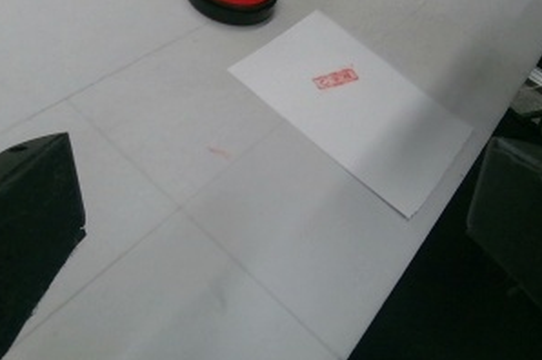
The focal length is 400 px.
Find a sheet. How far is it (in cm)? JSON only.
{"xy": [350, 108], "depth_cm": 26.6}
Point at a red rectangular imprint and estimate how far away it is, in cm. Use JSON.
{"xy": [335, 79], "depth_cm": 27.7}
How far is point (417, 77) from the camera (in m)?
0.299
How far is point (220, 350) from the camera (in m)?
0.172
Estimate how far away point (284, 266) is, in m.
0.199
